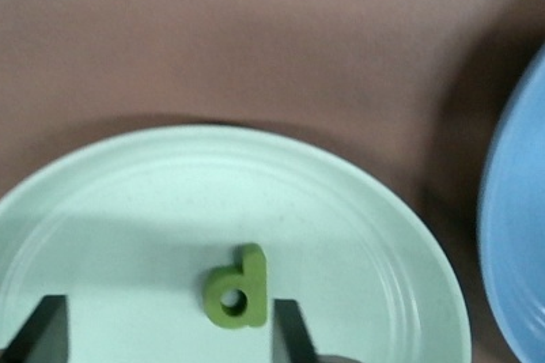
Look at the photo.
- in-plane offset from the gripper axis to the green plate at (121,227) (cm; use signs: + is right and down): -2.0, -2.6
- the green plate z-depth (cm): 19.6
